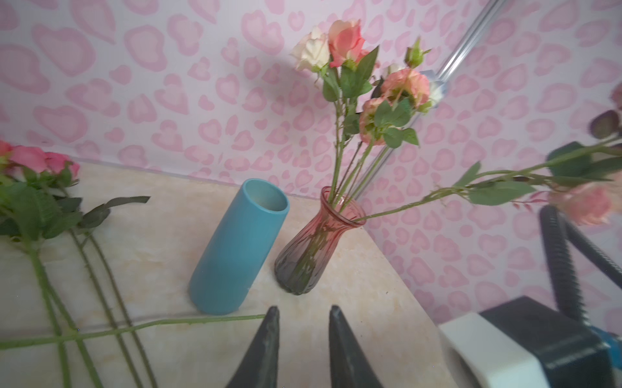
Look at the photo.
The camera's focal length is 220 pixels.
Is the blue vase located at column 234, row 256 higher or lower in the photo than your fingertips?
higher
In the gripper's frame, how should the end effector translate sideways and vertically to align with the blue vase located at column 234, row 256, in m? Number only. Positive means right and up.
(-0.091, -0.117)
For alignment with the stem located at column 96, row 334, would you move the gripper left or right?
left
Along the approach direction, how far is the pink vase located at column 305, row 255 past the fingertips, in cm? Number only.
27.1
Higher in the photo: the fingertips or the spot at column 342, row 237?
the spot at column 342, row 237
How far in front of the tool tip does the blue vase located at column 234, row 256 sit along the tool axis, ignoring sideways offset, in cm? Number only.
17.0
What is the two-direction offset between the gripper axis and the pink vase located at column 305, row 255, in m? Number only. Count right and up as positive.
(0.009, -0.206)
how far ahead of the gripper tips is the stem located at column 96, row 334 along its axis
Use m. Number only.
0.111
